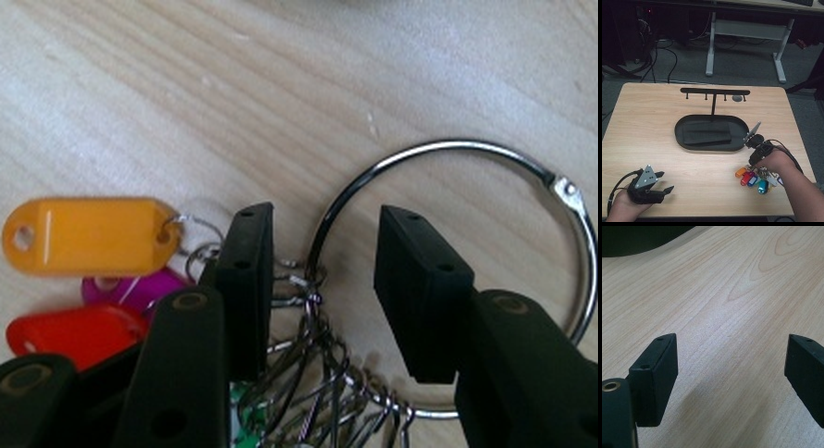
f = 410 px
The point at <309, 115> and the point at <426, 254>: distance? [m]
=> about 0.054 meters
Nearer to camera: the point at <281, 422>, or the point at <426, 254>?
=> the point at <426, 254>
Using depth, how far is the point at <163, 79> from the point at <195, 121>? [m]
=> about 0.014 meters
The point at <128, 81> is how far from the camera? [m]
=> about 0.107 meters
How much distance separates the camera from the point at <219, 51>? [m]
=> about 0.107 meters
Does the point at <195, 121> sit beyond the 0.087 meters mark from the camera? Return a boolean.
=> true
